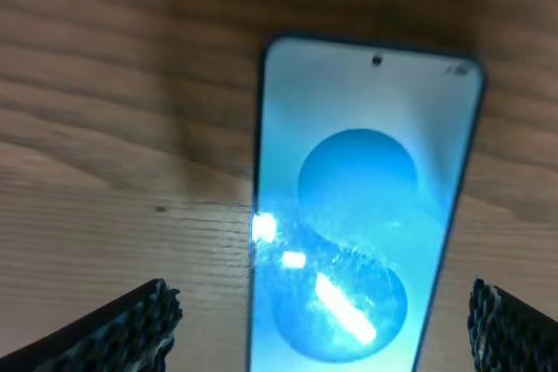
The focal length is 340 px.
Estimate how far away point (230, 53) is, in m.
0.11
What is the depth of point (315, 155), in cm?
11.7
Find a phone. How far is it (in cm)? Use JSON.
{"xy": [369, 105], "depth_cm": 11.3}
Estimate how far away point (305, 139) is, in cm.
11.6
